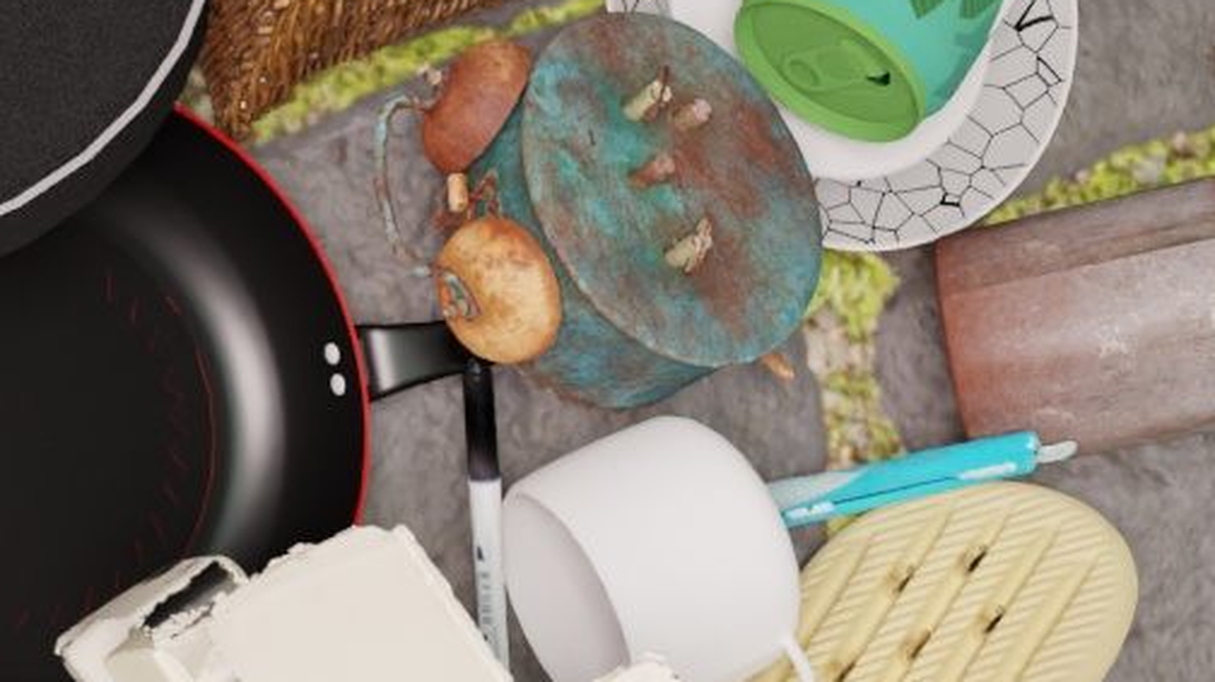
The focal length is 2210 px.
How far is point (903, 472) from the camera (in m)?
0.760
